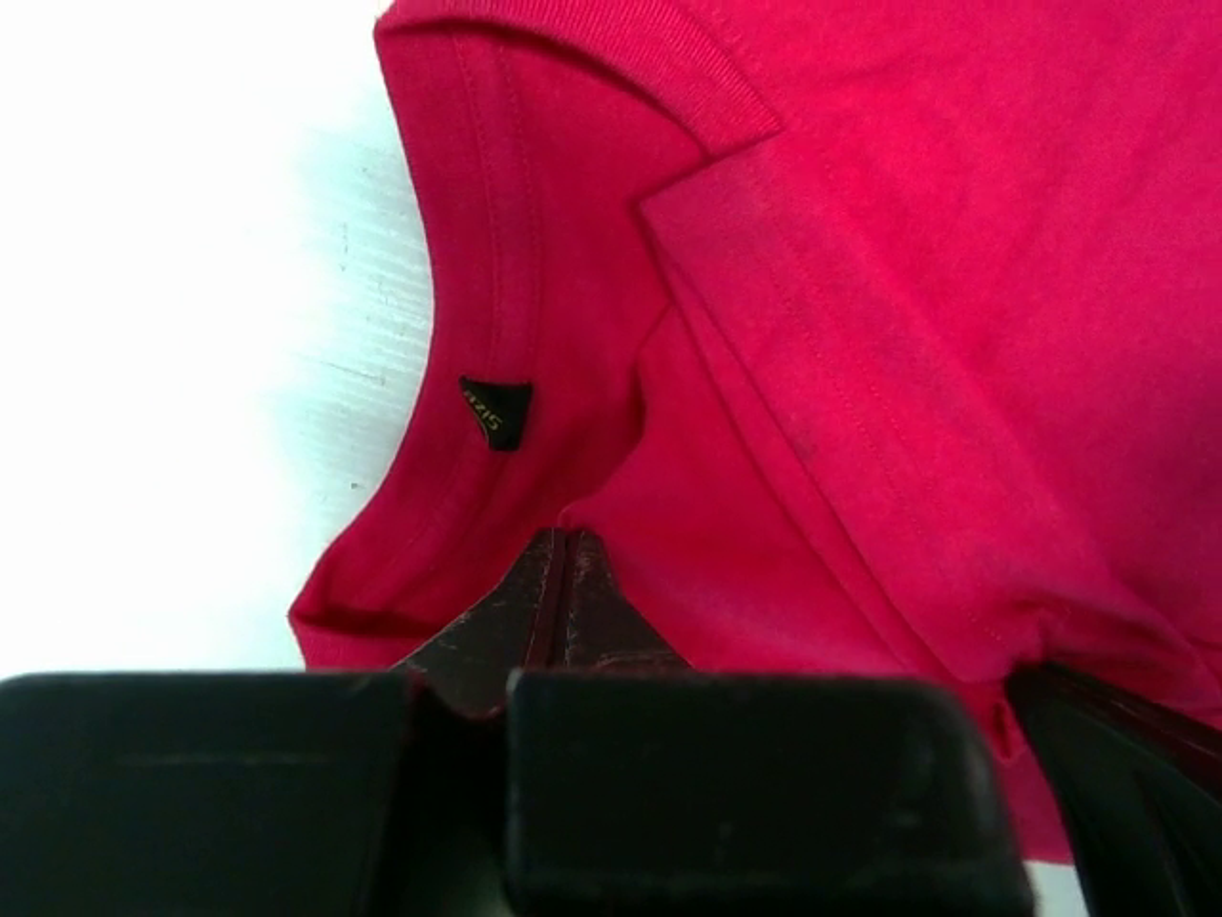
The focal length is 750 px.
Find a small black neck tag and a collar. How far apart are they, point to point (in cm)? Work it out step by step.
Small black neck tag: at (495, 407), depth ≈ 16.7 cm
Collar: at (631, 69), depth ≈ 14.1 cm
Difference in the image plane ≈ 6.8 cm
Depth difference = 16.7 - 14.1 = 2.6 cm
Total distance = sqrt(difference in the image plane^2 + depth difference^2) = sqrt(6.8^2 + 2.6^2) = 7.3 cm
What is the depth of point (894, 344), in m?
0.165
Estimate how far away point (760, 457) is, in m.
0.176
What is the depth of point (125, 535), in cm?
19.1
